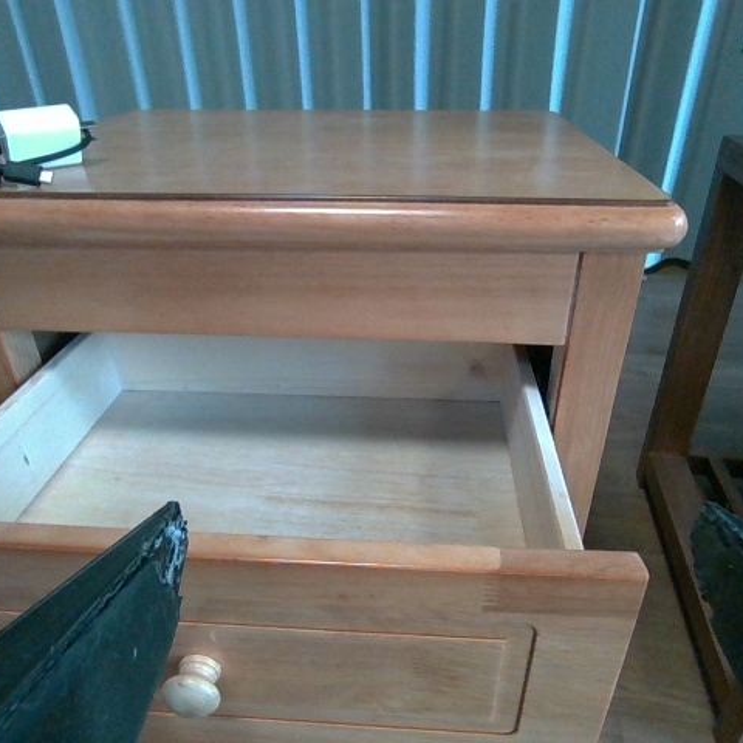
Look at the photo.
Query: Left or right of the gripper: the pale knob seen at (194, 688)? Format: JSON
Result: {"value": "left"}
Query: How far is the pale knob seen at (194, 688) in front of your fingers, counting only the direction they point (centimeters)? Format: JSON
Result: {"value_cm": 8.5}
